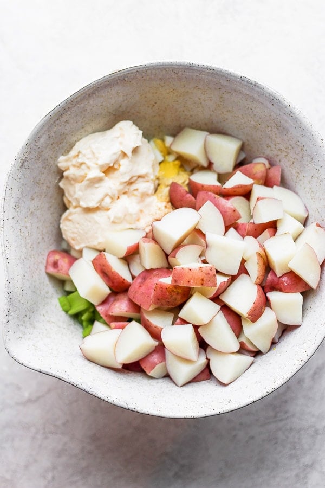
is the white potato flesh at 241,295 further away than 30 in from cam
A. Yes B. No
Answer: B
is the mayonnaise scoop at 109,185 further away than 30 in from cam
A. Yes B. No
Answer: B
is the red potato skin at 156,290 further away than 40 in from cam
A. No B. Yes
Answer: A
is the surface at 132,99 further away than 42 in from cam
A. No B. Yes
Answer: A
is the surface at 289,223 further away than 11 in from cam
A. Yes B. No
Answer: A
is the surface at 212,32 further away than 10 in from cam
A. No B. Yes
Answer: B
